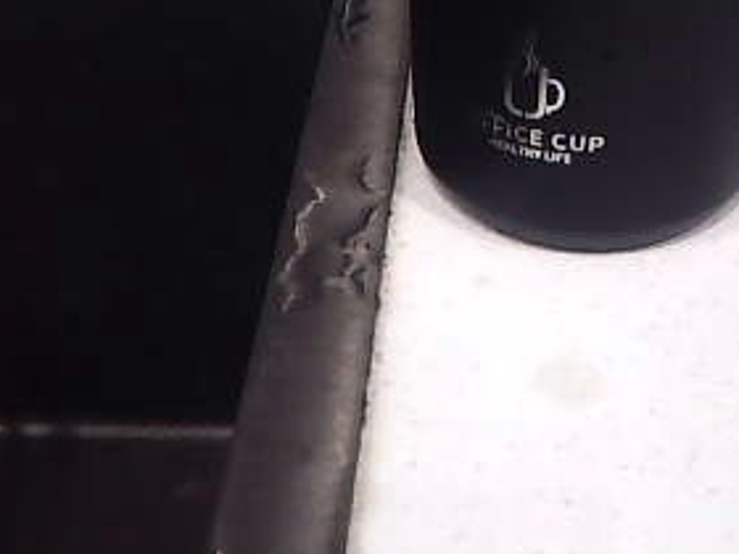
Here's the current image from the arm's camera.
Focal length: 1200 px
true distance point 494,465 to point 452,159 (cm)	8
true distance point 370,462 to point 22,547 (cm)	28
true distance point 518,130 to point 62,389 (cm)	29
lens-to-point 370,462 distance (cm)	23
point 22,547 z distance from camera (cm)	47
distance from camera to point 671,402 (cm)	23
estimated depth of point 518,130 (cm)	25
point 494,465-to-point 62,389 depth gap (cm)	26
